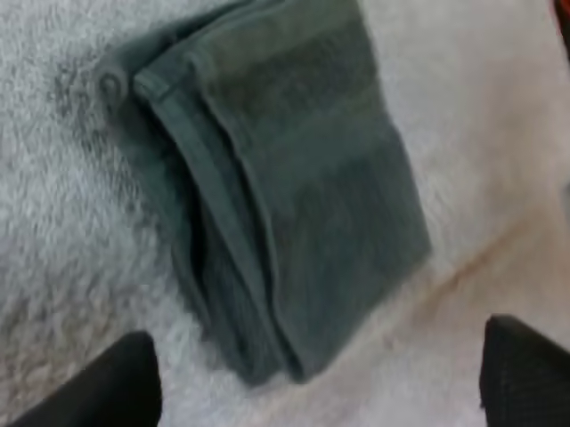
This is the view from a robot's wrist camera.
**Question:** Estimate how far from the lens the spot at pixel (419, 191) is.
[1] 0.339 metres [2] 0.240 metres
**Answer:** [1] 0.339 metres

**Question:** which is nearer, the spot at pixel (81, 347) or the spot at pixel (415, 164)
[1] the spot at pixel (81, 347) [2] the spot at pixel (415, 164)
**Answer:** [1] the spot at pixel (81, 347)

**Question:** Please report the distance between the lens and the spot at pixel (264, 377).
[1] 0.414 metres [2] 0.250 metres [3] 1.136 metres [4] 0.686 metres
**Answer:** [2] 0.250 metres

**Question:** Tell me if the spot at pixel (429, 30) is farther away than the spot at pixel (8, 241).
[1] Yes [2] No
**Answer:** [1] Yes

**Question:** From where this photo was taken, how far away is the spot at pixel (417, 76)?
[1] 0.380 metres [2] 1.144 metres [3] 0.792 metres [4] 0.549 metres
**Answer:** [1] 0.380 metres

**Question:** Measure the straight-line distance from the spot at pixel (81, 347) to the spot at pixel (264, 377).
[1] 0.159 metres [2] 0.084 metres
**Answer:** [2] 0.084 metres

